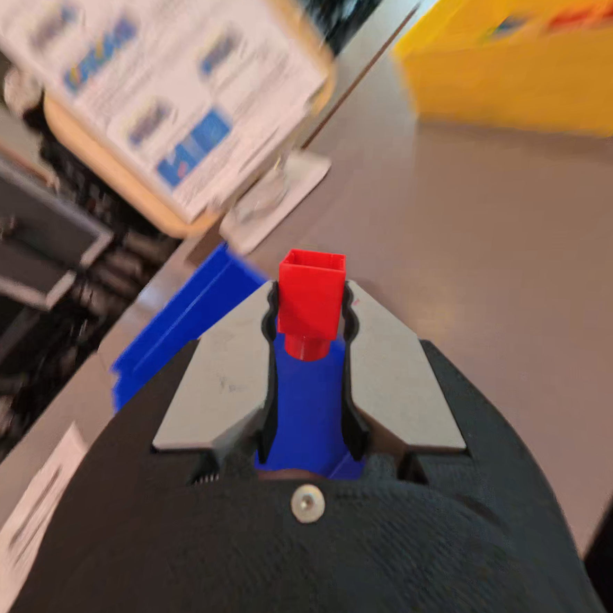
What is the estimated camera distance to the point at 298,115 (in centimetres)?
39.9

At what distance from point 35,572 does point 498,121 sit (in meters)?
0.511

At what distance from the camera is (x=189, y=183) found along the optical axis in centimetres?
39.7

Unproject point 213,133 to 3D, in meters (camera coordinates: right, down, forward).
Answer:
(-0.128, -0.241, 0.393)

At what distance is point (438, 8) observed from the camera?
0.389 m

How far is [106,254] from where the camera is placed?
2489 millimetres

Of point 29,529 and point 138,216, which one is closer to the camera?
point 29,529

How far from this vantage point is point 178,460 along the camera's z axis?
61 millimetres

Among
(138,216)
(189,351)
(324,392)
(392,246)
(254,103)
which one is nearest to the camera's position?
(189,351)

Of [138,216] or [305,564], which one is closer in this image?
[305,564]

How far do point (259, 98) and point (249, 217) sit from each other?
0.694 feet

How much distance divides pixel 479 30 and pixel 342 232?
392mm

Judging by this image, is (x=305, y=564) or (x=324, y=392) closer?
(x=305, y=564)

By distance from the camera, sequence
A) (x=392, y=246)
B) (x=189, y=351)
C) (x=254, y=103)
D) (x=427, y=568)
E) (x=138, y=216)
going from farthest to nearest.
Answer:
1. (x=138, y=216)
2. (x=254, y=103)
3. (x=392, y=246)
4. (x=189, y=351)
5. (x=427, y=568)

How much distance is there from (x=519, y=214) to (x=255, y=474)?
35.8cm

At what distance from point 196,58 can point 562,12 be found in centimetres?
49.9

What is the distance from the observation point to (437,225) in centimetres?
33.7

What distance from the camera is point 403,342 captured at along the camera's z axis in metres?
0.093

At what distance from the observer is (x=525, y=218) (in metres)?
0.287

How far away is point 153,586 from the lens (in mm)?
41

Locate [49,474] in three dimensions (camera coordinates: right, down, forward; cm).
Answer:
(-44.9, 29.3, 49.5)

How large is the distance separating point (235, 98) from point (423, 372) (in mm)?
456

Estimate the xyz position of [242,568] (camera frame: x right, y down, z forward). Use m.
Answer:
(-0.010, 0.040, 0.042)
